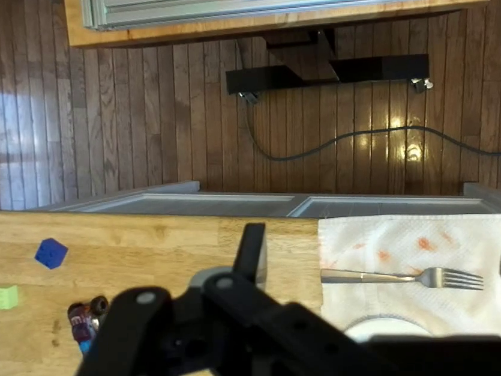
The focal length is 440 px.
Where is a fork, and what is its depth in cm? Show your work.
Pixel: (437, 277)
Edges: (320, 272), (482, 279)
Apparent span = sqrt((482 - 320)**2 + (279 - 272)**2) = 162 px
Real span ~ 21.5 cm
Depth = focal length * real span / apparent span = 440 * 21.5 / 162 = 58.4 cm
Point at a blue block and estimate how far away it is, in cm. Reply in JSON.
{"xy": [50, 253], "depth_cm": 65.6}
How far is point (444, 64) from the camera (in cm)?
142.4
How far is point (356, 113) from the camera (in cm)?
147.9
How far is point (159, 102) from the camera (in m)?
1.569
